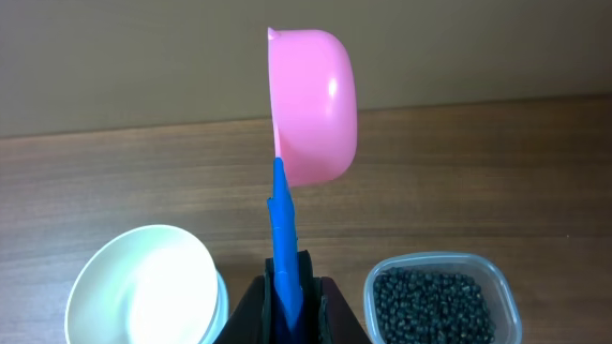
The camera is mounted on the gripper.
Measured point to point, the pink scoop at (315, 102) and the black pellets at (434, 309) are 37.5 centimetres apart.
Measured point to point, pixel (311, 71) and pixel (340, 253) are 41.5 centimetres apart.
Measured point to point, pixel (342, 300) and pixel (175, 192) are 53.2 centimetres apart.
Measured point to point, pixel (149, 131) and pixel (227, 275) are 31.9 centimetres apart.
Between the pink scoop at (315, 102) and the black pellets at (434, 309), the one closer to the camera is the pink scoop.
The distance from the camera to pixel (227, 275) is 48.7 centimetres.
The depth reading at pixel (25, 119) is 60.2 centimetres.
